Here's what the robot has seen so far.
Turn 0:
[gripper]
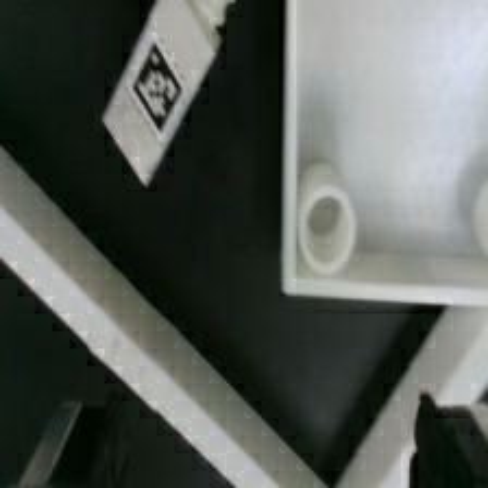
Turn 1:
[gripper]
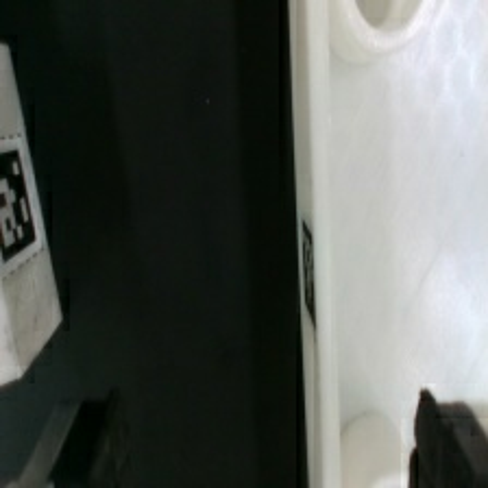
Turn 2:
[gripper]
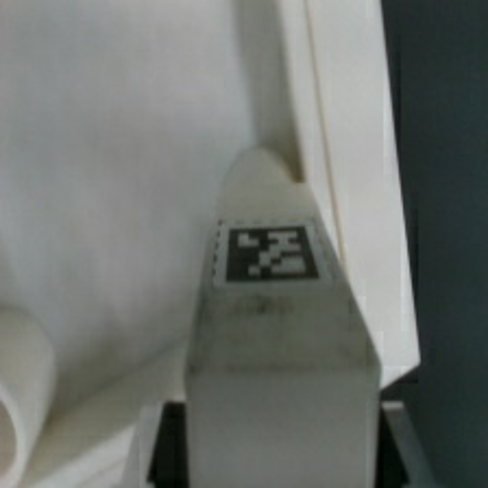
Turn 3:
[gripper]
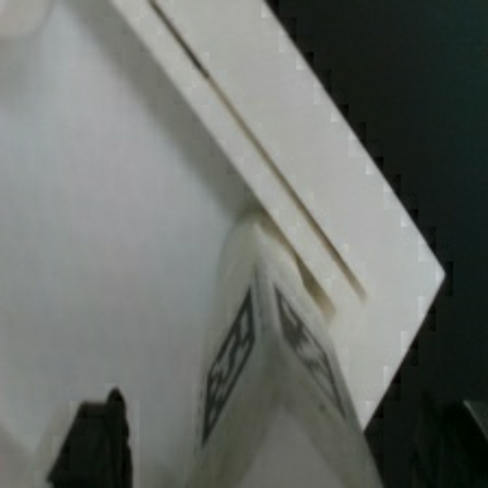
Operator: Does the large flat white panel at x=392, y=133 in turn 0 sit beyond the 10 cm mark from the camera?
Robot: Yes.
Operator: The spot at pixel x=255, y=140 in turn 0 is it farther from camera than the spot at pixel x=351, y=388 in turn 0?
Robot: No.
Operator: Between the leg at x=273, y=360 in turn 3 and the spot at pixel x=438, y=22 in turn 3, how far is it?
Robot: 11 cm.
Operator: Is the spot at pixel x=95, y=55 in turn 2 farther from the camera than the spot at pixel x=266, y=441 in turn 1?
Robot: No.
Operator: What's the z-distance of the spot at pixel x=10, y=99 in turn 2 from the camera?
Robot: 13 cm.
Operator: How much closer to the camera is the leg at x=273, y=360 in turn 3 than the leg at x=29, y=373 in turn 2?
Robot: 7 cm.
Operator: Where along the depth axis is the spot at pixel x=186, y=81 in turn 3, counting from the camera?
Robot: 11 cm.
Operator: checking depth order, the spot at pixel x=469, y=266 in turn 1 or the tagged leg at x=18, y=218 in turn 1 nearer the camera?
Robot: The tagged leg at x=18, y=218 in turn 1.
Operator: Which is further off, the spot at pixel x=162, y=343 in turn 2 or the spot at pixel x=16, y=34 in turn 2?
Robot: The spot at pixel x=162, y=343 in turn 2.
